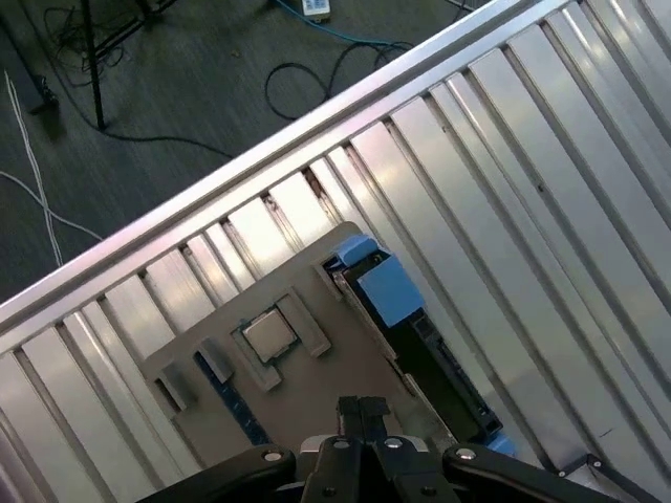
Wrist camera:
Question: Of the surface at x=646, y=378 and the surface at x=107, y=41, which sits deeper in the scene? Answer in JSON.
Answer: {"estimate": "surface at x=107, y=41"}

Question: distance from camera to the surface at x=310, y=121? [cm] No need to be exact. Answer in JSON.
Answer: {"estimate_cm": 35}

Question: In this picture, how far from the camera is the surface at x=58, y=182? [cm] No need to be exact. Answer in JSON.
Answer: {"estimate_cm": 118}

Question: I'd like the distance from the camera to the surface at x=366, y=312. [cm] No need to be exact. Answer in JSON.
Answer: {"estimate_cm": 19}

Question: How much distance separates the camera from the surface at x=206, y=463? [cm] No need to be exact. Answer in JSON.
Answer: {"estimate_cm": 33}

